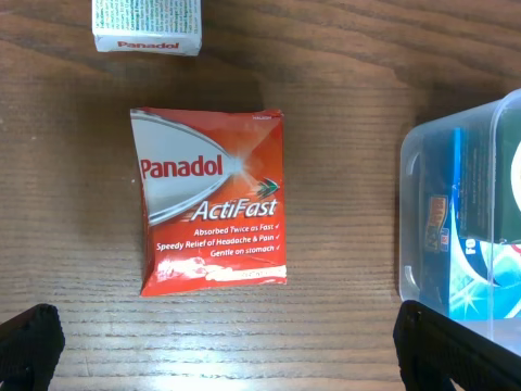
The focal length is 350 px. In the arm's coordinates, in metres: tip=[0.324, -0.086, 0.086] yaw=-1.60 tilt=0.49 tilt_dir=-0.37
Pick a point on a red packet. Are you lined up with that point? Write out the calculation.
Red packet: pixel (208, 152)
Spot straight below the gripper: (193, 274)
Gap right in the image ≈ 0.005 m
Gap up in the image ≈ 0.052 m
Image right, in the arm's axes = (cos(yaw), sin(yaw)) = (cos(-1.60), sin(-1.60)) = (-0.029, -1.000)
Image up, in the arm's axes = (-sin(yaw), cos(yaw)) = (1.000, -0.029)
Move = gap right · image right + gap up · image up = 0.005 · (-0.029, -1.000) + 0.052 · (1.000, -0.029) = (0.052, -0.007) m
Target = tip + move = (0.324, -0.086) + (0.052, -0.007) = (0.376, -0.093) m
Length of the move = √(0.052² + (-0.007)²) = 0.052 m
Lined up (within 0.02 m)? 0.052 ≥ 0.02, so no
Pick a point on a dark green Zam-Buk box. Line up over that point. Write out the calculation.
Dark green Zam-Buk box: pixel (519, 177)
Spot straight below the gripper: (193, 274)
Gap right in the image ≈ 0.143 m
Gap up in the image ≈ 0.043 m
Image right, in the arm's axes = (cos(yaw), sin(yaw)) = (cos(-1.60), sin(-1.60)) = (-0.029, -1.000)
Image up, in the arm's axes = (-sin(yaw), cos(yaw)) = (1.000, -0.029)
Move = gap right · image right + gap up · image up = 0.143 · (-0.029, -1.000) + 0.043 · (1.000, -0.029) = (0.039, -0.144) m
Target = tip + move = (0.324, -0.086) + (0.039, -0.144) = (0.363, -0.230) m
Length of the move = √(0.039² + (-0.144)²) = 0.149 m
Lined up already (within 0.02 m)? 0.149 ≥ 0.02, so no
